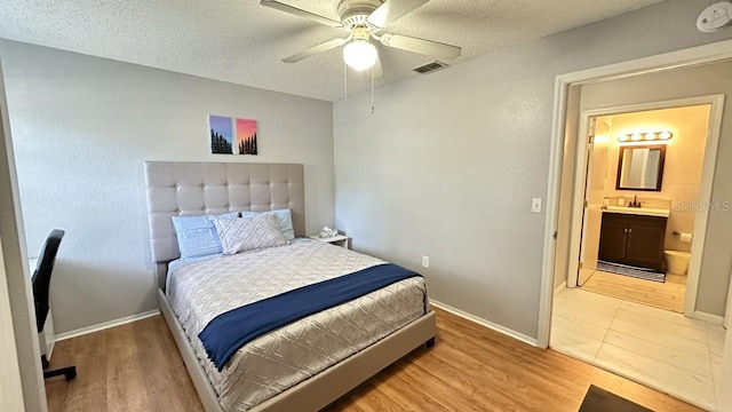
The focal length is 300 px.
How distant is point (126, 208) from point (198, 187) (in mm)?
617

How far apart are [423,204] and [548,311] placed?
1.43 meters

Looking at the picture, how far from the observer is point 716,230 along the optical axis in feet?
9.05

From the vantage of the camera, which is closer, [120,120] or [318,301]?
[318,301]

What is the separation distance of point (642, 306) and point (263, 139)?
448 cm

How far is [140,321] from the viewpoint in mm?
2869

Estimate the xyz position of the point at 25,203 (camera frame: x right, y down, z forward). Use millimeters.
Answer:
(-2628, -22, 2342)

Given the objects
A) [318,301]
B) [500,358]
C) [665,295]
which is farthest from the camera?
[665,295]

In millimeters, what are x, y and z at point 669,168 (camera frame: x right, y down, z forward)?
(4143, -507, 4137)

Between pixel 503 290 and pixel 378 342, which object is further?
pixel 503 290

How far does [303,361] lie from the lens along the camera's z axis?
169 cm

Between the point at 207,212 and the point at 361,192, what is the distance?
177cm

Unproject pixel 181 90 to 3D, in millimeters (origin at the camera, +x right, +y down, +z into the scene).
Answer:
(-1798, -1119, 2951)

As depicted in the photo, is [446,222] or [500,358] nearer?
[500,358]

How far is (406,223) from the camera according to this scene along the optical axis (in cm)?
338

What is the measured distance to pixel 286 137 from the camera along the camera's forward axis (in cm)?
375

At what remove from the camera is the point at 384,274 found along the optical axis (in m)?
2.38

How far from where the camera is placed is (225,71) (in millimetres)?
2885

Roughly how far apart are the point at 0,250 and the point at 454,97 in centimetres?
291

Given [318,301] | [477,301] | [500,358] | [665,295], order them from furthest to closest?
[665,295], [477,301], [500,358], [318,301]

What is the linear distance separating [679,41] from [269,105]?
3.46m

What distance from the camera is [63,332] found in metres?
2.56

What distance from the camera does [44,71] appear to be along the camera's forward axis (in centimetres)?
236
